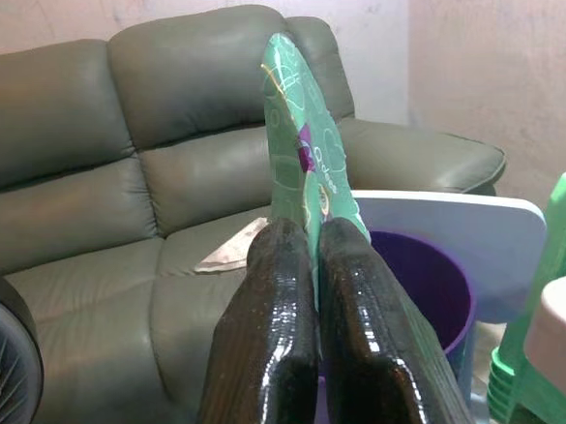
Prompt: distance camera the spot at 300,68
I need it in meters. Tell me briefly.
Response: The range from the camera to the spot at 300,68 is 0.118 m.

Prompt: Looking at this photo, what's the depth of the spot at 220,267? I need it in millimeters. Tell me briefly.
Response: The spot at 220,267 sits 878 mm from the camera.

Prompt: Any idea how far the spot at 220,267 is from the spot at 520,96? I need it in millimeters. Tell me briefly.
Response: The spot at 220,267 and the spot at 520,96 sit about 935 mm from each other.

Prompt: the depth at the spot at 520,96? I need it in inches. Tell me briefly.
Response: Along the camera's viewing axis, the spot at 520,96 is 42.8 in out.

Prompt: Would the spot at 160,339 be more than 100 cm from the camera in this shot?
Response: No.

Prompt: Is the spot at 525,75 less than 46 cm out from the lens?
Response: No.

